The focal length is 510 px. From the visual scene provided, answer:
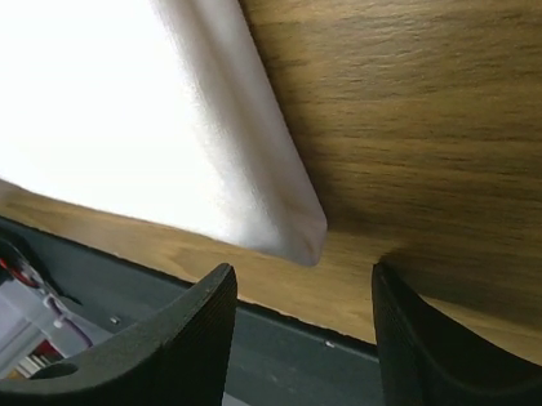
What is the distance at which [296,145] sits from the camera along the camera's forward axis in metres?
0.13

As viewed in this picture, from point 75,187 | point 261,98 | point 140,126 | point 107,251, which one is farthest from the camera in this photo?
point 107,251

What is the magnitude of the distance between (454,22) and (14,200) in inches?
13.33

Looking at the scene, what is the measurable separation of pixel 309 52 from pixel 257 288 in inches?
4.87

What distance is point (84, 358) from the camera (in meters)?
0.08

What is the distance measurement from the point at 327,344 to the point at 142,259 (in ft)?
0.39

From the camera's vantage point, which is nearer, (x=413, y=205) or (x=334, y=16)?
(x=334, y=16)

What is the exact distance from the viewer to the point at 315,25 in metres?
0.10

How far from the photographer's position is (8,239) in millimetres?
428

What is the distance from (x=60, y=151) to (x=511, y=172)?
0.507ft

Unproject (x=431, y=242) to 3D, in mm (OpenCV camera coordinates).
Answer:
(40, 10, 124)

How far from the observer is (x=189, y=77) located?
0.11m

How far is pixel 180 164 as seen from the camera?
0.14 metres

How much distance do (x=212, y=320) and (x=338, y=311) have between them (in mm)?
74

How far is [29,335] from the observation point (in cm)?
78.7

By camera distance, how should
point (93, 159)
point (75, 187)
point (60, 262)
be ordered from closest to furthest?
1. point (93, 159)
2. point (75, 187)
3. point (60, 262)

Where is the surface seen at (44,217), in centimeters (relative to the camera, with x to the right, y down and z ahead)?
(-14.4, 0.9, 33.9)

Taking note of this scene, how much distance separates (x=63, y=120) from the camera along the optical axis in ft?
0.55

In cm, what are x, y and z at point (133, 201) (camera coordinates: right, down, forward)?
(-4.6, 0.0, 17.7)

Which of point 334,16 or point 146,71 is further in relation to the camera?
point 146,71

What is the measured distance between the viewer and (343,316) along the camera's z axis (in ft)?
0.59

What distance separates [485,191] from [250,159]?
0.05 m
